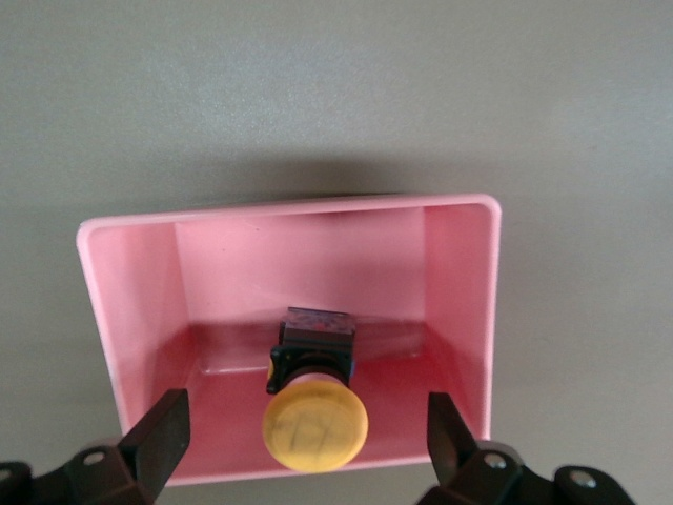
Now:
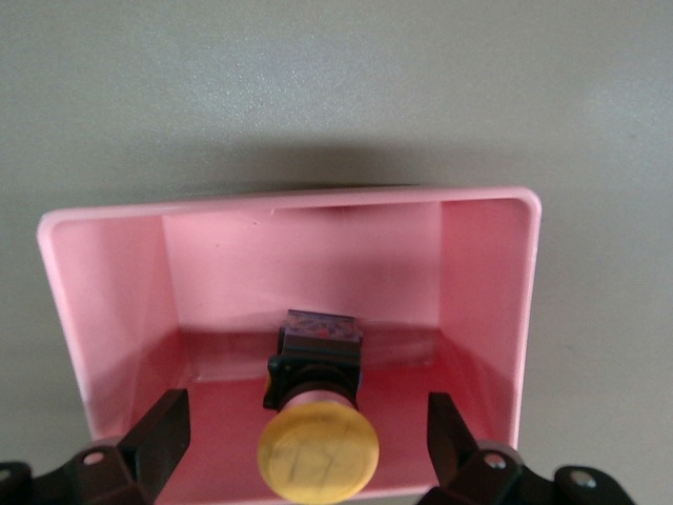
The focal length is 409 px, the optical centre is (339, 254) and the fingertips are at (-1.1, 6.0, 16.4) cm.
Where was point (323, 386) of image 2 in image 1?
[319, 370]
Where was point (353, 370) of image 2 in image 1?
[346, 358]
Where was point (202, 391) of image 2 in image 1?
[210, 383]
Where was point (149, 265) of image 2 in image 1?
[164, 268]
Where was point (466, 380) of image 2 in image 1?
[448, 369]
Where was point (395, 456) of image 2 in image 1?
[385, 433]
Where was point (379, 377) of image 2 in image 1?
[371, 367]
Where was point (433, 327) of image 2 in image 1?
[419, 321]
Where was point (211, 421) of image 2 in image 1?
[219, 407]
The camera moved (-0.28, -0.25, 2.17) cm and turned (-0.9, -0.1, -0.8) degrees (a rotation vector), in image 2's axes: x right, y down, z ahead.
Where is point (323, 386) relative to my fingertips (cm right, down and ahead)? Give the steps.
Same point in image 1: (319, 370)
Lens distortion: small
Without the rotation = (319, 370) rotated by (0.9, 0.1, 0.8) degrees = (318, 363)
Parallax in y = 363 - 386 = -23 px
Pixels from centre = 363 - 254 = 109 px
Depth = (focal length * move down - pixels from centre * move ahead) / parallax = (409 * (-0.25) - 109 * 2.17) / (-23) = (-102.25 - 236.53) / (-23) = -338.78 / (-23) = 14.7 cm
Right of the camera = (x - centre x) * depth / focal length = (323 - 339) * 14.7 / 409 = -0.6 cm
Down from the camera = (y - centre y) * depth / focal length = (386 - 254) * 14.7 / 409 = 4.7 cm
Offset = (right, down, depth) - fingertips = (-0.6, 4.7, 14.7) - (-1.1, 6.0, 16.4) = (0.5, -1.3, -1.7) cm
Would the fingertips close on that exact spot? maybe
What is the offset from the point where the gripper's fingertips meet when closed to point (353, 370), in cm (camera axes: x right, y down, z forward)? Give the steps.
Same point in image 1: (346, 358)
Lens distortion: small
Without the rotation = (346, 358) rotated by (0.9, 0.1, 0.8) degrees = (345, 351)
Parallax in y = 351 - 370 = -19 px
Pixels from centre = 351 - 254 = 97 px
Depth = (focal length * move down - pixels from centre * move ahead) / parallax = (409 * (-0.25) - 97 * 2.17) / (-19) = (-102.25 - 210.49) / (-19) = -312.74 / (-19) = 16.5 cm
Right of the camera = (x - centre x) * depth / focal length = (353 - 339) * 16.5 / 409 = 0.6 cm
Down from the camera = (y - centre y) * depth / focal length = (370 - 254) * 16.5 / 409 = 4.7 cm
Offset = (right, down, depth) - fingertips = (0.6, 4.7, 16.5) - (-1.1, 6.0, 16.4) = (1.7, -1.3, 0.1) cm
Would the fingertips close on that exact spot? maybe
